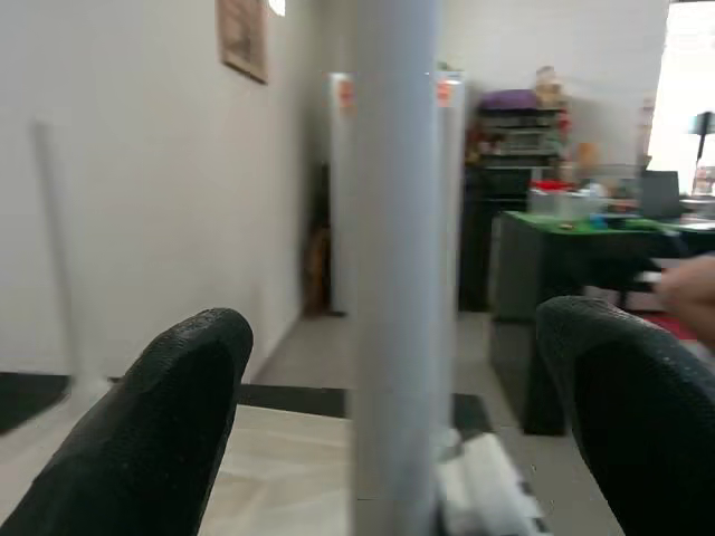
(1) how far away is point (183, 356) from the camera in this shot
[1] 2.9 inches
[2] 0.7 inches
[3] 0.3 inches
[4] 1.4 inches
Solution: 1
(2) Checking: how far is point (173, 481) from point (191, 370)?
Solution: 0.7 inches.
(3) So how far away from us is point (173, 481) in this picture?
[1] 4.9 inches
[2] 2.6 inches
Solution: 2
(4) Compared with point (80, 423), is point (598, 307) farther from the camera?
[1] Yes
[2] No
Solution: 1
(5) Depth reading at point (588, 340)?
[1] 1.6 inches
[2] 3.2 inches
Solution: 2
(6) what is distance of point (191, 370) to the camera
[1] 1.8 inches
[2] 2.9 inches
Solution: 2
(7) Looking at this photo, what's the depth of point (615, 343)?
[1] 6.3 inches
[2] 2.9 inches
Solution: 2
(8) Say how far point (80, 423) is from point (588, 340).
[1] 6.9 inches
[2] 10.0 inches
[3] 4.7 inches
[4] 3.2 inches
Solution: 4
